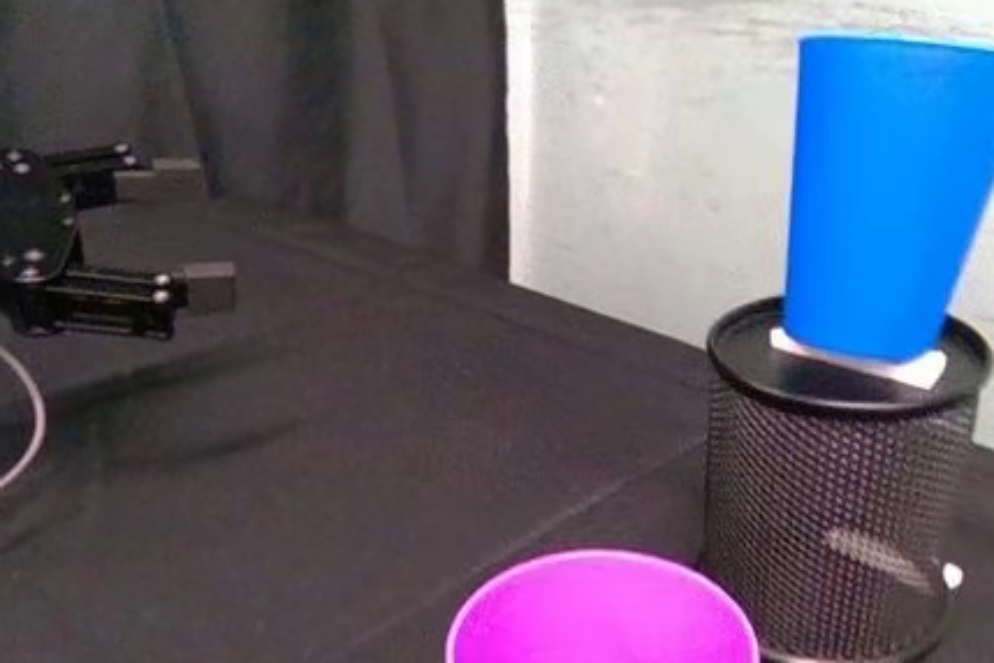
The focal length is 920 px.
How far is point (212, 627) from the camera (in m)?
0.313
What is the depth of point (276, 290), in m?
0.617
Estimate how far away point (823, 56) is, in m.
0.236
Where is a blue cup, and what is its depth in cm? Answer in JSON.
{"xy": [904, 121], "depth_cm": 22.7}
